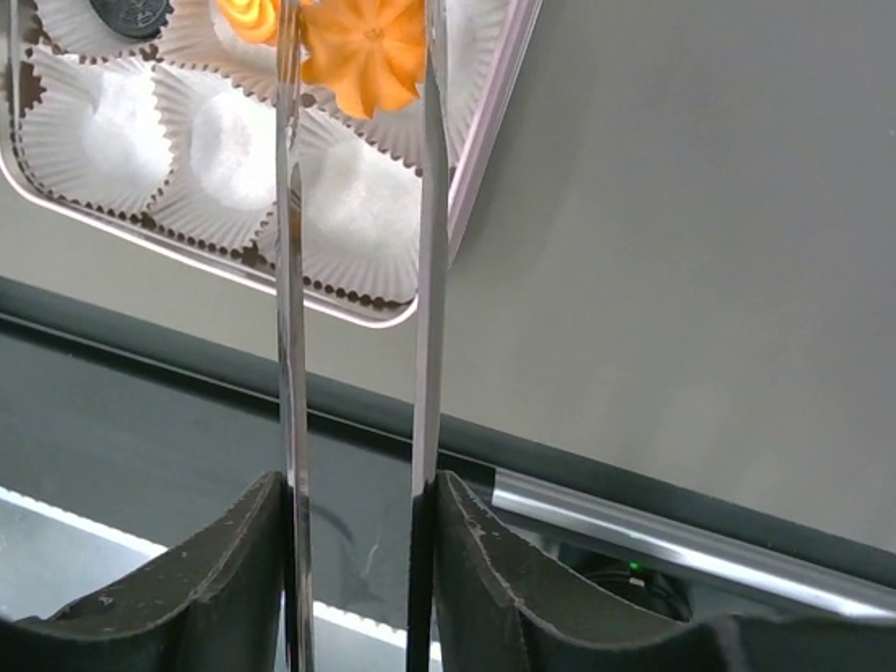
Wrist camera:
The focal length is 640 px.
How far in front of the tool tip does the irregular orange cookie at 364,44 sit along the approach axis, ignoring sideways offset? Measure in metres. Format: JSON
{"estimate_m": 0.104}
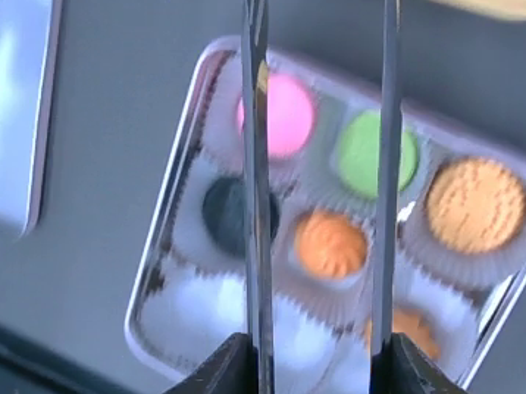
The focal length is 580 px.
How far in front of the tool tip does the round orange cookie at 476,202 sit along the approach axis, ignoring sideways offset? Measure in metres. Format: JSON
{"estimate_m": 0.128}
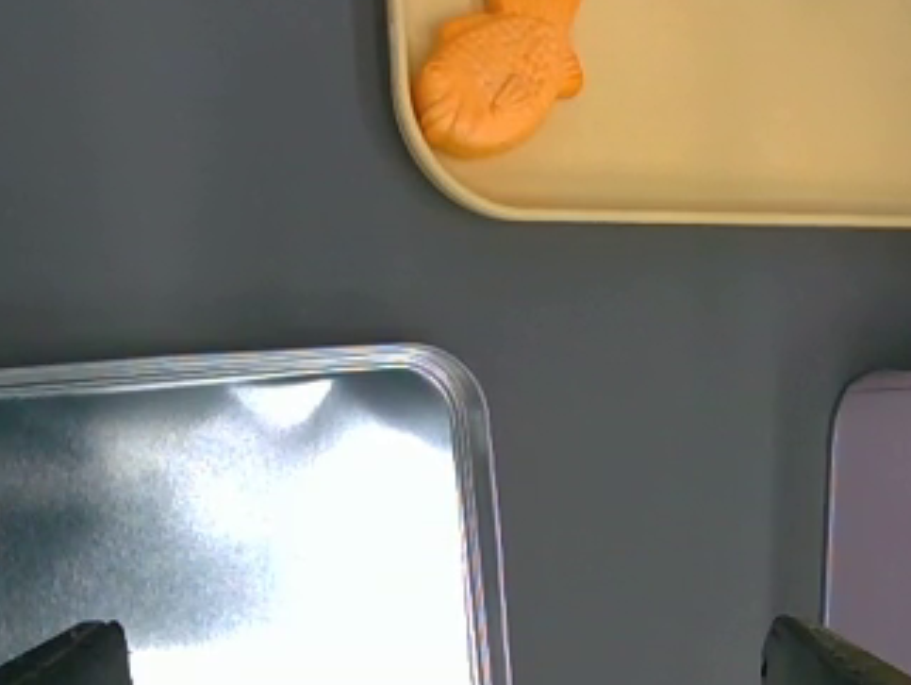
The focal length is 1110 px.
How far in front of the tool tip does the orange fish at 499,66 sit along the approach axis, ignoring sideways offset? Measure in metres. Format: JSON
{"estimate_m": 0.192}
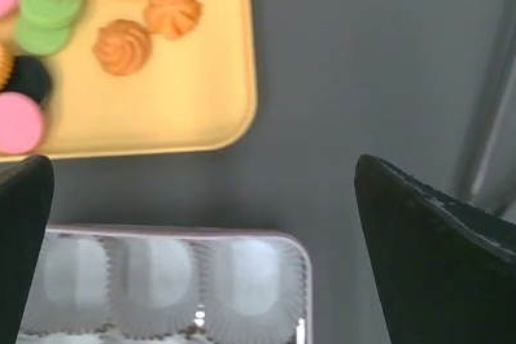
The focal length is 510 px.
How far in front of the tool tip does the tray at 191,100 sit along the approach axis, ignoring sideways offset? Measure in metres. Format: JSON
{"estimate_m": 0.153}
